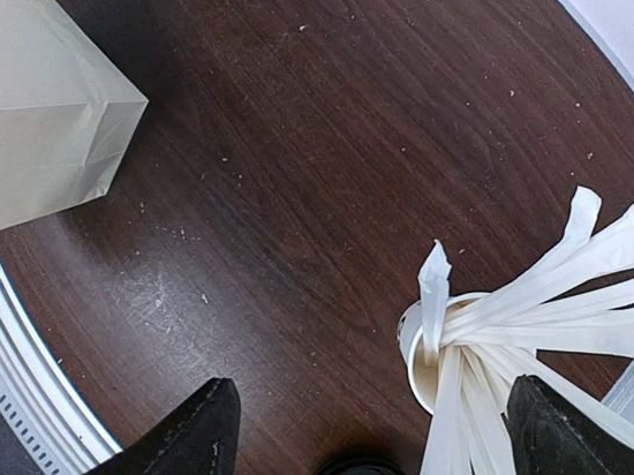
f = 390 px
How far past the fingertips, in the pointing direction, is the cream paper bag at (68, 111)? Something like 150 mm.
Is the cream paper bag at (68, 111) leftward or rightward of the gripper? My answer: left.
